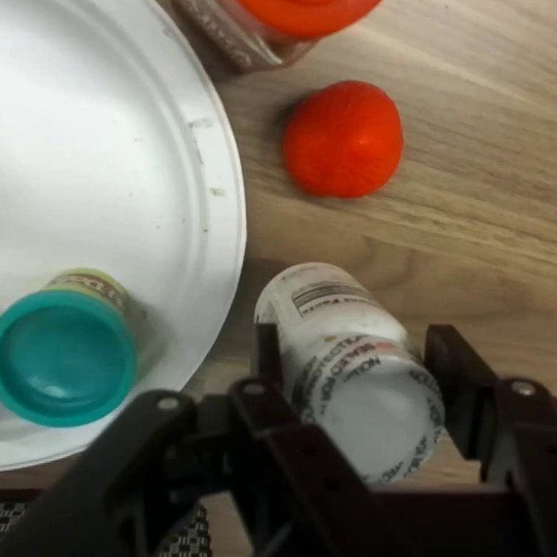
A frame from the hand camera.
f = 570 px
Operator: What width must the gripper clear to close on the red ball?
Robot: 1.7 inches
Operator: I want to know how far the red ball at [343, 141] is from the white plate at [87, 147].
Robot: 4.0 inches
